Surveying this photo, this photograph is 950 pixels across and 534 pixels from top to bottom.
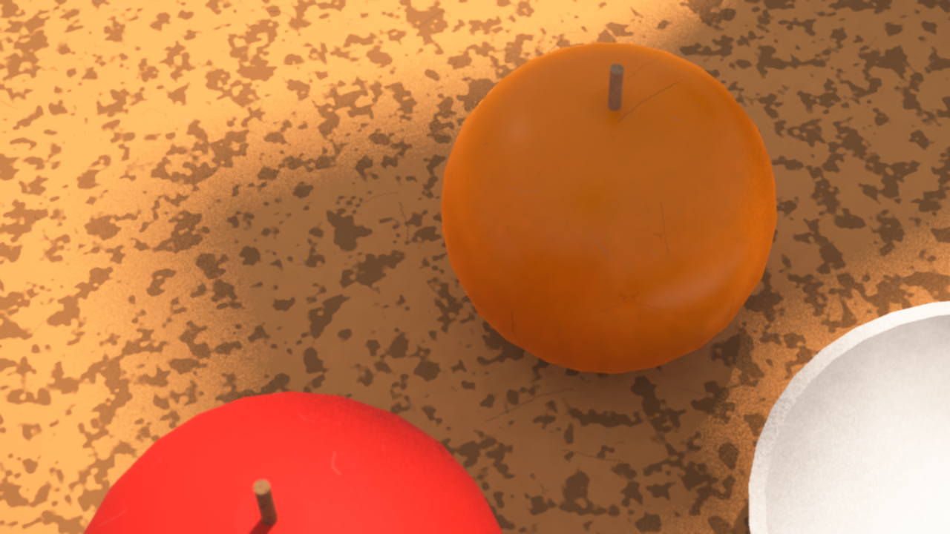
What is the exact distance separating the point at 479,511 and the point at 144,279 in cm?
12.5

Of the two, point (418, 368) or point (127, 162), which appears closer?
point (418, 368)

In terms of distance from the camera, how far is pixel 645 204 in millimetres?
304

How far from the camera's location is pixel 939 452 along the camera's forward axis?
1.085 ft

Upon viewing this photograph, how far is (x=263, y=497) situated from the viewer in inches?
9.67

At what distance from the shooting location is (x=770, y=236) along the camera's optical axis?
32.5 cm

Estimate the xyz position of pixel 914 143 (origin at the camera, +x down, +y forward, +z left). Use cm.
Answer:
(-2.9, 38.5, -10.2)

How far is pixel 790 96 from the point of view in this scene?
1.293ft

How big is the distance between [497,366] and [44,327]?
0.099 m

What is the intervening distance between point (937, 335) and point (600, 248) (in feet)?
0.240

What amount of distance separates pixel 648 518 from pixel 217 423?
0.099 m

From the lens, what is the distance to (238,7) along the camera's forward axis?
416 millimetres

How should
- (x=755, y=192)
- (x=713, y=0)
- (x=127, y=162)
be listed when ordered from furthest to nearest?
(x=713, y=0)
(x=127, y=162)
(x=755, y=192)

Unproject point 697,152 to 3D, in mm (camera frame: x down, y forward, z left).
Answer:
(-21, 309, -41)

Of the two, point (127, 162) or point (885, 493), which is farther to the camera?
point (127, 162)

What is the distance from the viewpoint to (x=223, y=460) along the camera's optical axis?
0.262 m

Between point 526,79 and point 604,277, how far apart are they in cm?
4.4

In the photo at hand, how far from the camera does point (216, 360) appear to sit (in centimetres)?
35.4

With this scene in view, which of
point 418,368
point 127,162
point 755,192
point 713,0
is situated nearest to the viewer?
point 755,192

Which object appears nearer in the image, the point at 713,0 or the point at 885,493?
the point at 885,493

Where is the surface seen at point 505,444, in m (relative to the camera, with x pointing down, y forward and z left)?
(0.036, 0.340, -0.006)

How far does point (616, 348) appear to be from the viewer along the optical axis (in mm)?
318

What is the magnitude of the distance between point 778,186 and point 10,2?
19.6cm
